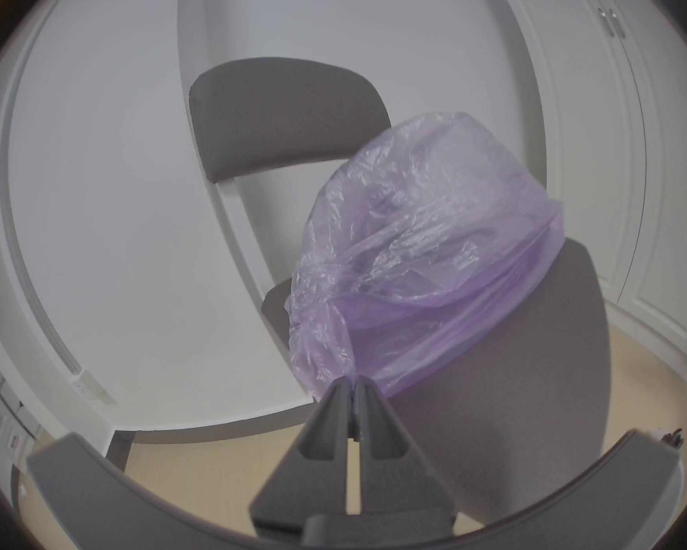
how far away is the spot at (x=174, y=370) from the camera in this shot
0.354m
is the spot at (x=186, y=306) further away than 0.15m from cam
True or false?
true
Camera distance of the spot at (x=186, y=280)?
0.304m
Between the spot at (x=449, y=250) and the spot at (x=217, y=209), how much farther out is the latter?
0.150m
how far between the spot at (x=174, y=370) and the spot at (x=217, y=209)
0.371m
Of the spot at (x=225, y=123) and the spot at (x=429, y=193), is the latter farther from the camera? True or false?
false
